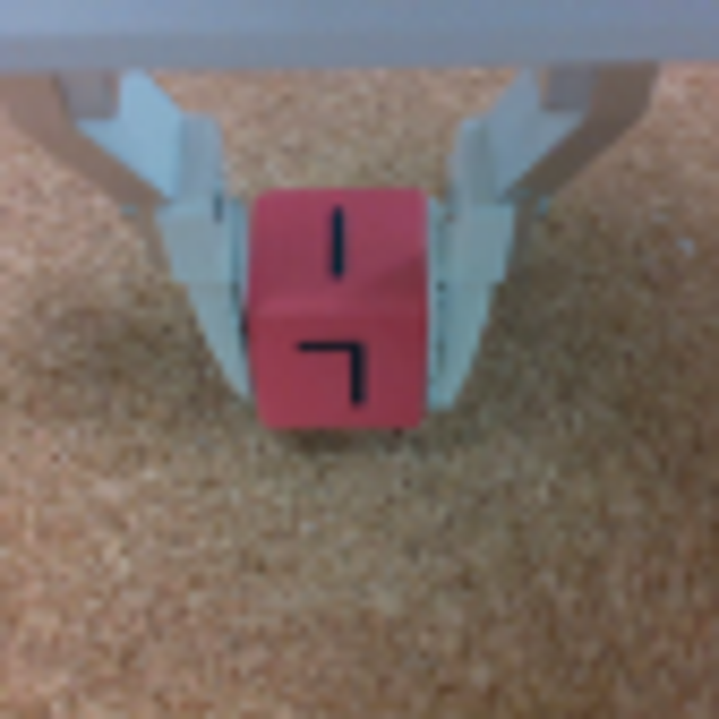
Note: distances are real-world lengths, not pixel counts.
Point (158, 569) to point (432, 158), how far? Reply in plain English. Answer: It comes to 148 mm.
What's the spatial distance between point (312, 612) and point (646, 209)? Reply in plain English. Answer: About 151 mm apart.
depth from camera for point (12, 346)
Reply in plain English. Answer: Roughly 221 mm.
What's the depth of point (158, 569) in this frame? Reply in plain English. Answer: I'd say 186 mm.
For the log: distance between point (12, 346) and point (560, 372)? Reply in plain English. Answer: approx 134 mm
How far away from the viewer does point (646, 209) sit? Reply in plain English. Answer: That's 258 mm.
